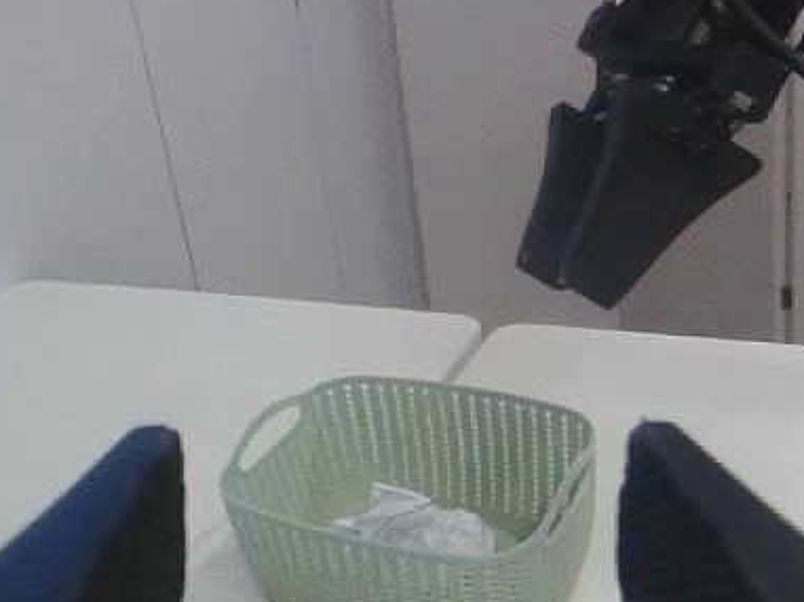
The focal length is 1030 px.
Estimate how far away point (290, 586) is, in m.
0.61
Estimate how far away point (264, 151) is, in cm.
171.5
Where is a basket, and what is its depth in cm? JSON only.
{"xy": [509, 459], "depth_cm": 66.9}
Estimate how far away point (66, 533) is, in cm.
9.2
